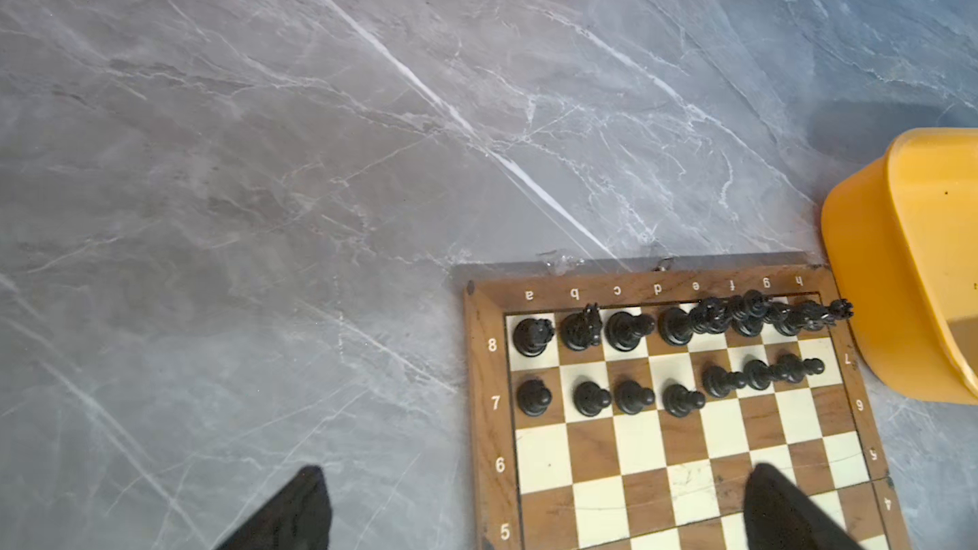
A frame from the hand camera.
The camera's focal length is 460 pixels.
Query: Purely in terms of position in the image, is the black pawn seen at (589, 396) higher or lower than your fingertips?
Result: higher
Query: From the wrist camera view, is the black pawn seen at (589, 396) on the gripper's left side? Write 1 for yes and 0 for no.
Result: 0
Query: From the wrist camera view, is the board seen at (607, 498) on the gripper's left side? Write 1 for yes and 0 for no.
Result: 0
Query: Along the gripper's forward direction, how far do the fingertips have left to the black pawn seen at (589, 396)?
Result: 0.105 metres
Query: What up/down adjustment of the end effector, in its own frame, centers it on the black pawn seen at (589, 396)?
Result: 0.081 metres down
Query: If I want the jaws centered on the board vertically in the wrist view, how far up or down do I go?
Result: 0.119 metres down
